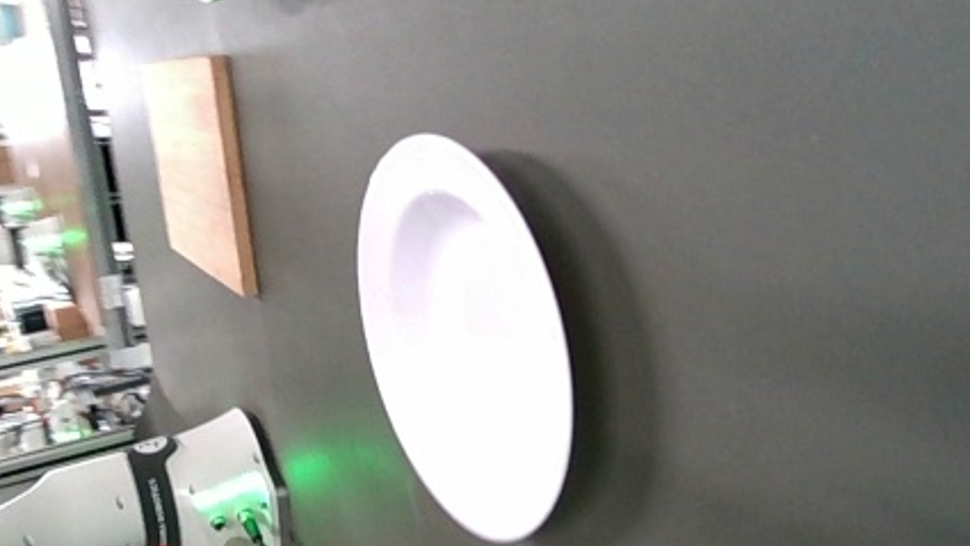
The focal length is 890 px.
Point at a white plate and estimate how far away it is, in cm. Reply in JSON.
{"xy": [459, 307], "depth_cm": 50.8}
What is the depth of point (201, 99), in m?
0.881
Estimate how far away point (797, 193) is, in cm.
29.7
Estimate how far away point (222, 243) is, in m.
0.922
